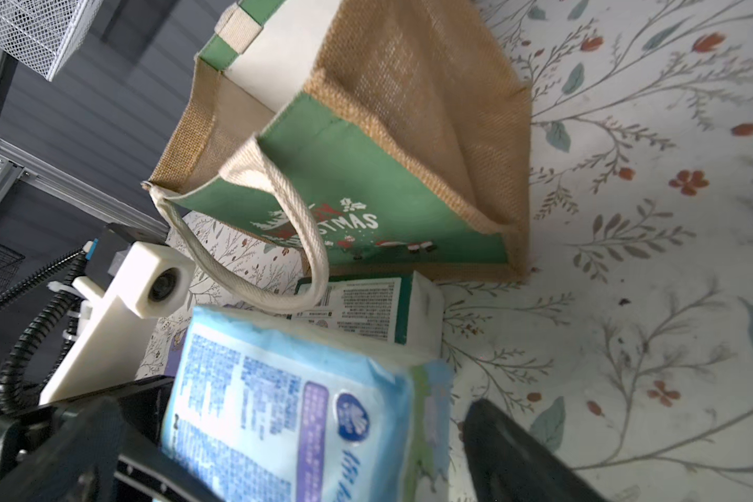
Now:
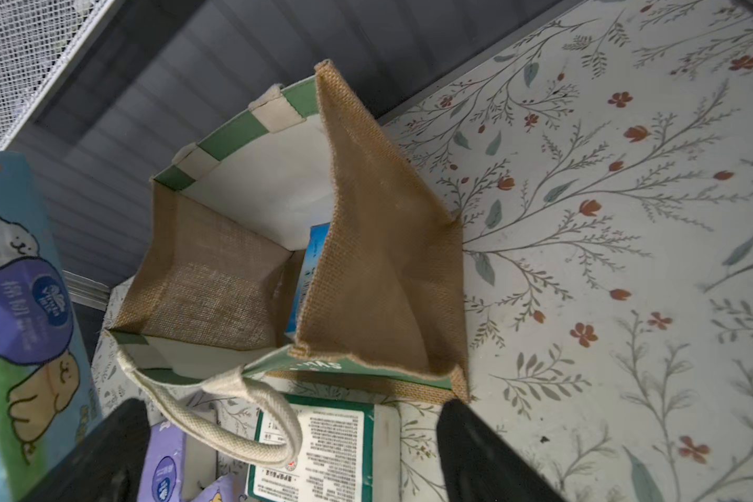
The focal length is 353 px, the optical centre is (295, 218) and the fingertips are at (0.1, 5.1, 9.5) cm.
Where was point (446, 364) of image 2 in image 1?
[501, 220]
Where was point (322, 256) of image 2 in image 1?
out of view
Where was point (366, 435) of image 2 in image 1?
[402, 298]
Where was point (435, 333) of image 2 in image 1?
[489, 197]
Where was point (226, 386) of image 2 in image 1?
[241, 158]
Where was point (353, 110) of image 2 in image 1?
out of view
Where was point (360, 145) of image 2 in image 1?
out of view
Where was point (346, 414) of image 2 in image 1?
[381, 282]
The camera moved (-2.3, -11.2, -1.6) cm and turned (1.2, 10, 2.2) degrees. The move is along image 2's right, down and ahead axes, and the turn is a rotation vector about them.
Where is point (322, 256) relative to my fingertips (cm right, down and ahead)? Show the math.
Same point in image 1: out of view, so can't triangulate
Estimated depth ~ 18.8 cm
Right of the camera = (x - centre x) * depth / focal length = (322 - 295) * 18.8 / 353 = 1.4 cm
Down from the camera = (y - centre y) * depth / focal length = (256 - 218) * 18.8 / 353 = 2.0 cm
From the fingertips = (right, down, depth) - fingertips = (1.4, 2.0, 18.8) - (0.1, 5.1, 9.5) = (1.3, -3.1, 9.3) cm
Would closing now pinch that exact spot? no
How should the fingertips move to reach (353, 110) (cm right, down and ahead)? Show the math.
Same point in image 1: out of view, so can't triangulate
Estimated depth ~ 25.7 cm
Right of the camera ~ 4.2 cm
Down from the camera ~ -7.4 cm
From the fingertips = (right, down, depth) - fingertips = (4.2, -7.4, 25.7) - (0.1, 5.1, 9.5) = (4.1, -12.5, 16.2) cm
Would closing now pinch that exact spot? no
